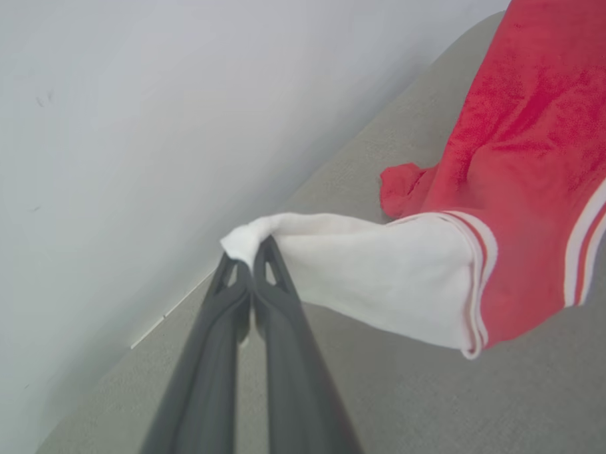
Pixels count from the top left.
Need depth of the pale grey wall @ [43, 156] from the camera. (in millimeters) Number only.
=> 349
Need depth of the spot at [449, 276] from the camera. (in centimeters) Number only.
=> 15
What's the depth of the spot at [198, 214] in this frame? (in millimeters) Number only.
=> 547
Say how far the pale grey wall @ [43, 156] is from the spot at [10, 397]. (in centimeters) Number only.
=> 42
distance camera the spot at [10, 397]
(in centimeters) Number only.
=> 47
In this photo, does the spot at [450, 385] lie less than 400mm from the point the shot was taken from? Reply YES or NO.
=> YES
